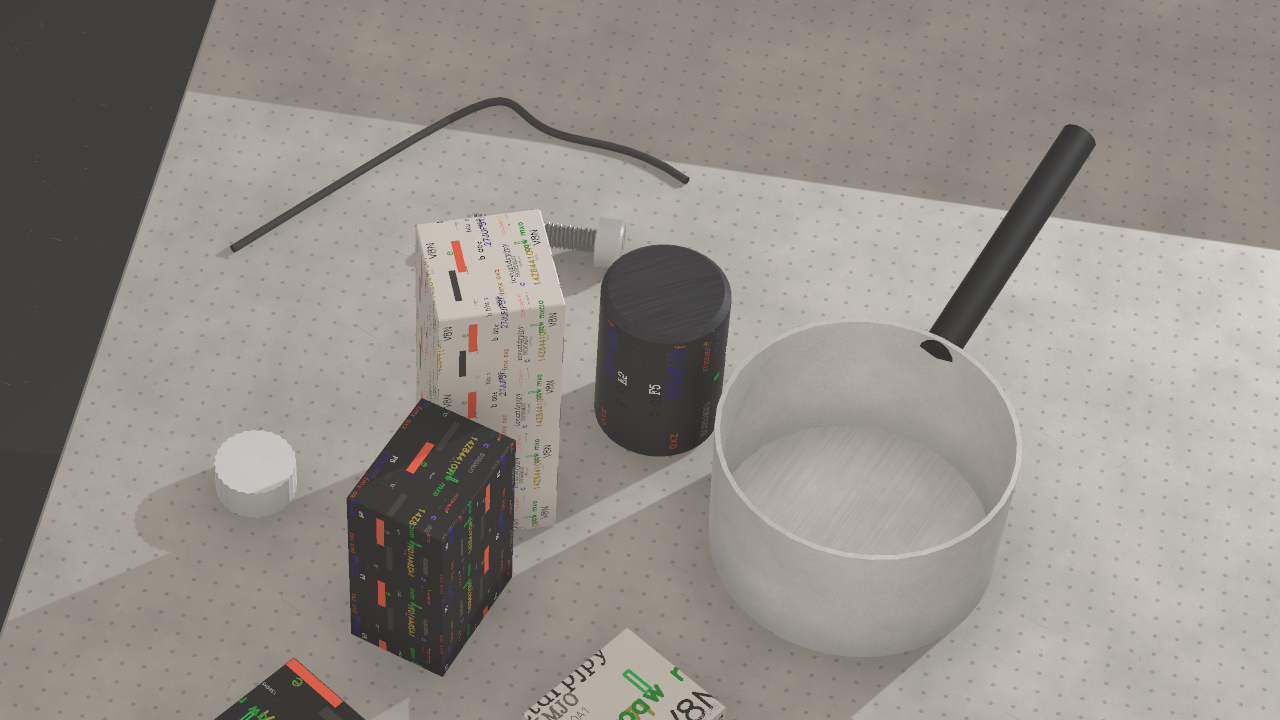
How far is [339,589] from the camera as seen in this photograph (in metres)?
1.886

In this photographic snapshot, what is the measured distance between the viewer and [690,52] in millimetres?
2169

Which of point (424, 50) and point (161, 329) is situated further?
point (424, 50)

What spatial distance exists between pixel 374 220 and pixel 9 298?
120.8cm

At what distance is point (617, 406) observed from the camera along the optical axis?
76.01 inches

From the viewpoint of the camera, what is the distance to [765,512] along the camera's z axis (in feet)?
6.329

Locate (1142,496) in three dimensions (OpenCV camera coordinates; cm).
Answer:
(29.2, 7.9, 195.4)

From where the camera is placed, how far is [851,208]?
6.852ft

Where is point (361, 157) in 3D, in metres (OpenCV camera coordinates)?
(-0.174, -0.126, 2.097)

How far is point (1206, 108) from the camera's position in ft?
7.082

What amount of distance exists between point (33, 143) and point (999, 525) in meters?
1.704

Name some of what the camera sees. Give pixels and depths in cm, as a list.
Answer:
- box [431,536]: 175.6 cm

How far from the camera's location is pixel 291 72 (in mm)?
2141

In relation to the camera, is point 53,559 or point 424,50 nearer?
point 53,559

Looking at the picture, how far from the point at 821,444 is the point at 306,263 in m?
0.335

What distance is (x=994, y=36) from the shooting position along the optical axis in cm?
219.1

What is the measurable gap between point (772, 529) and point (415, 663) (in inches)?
8.42

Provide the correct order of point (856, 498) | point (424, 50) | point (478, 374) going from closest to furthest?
1. point (478, 374)
2. point (856, 498)
3. point (424, 50)
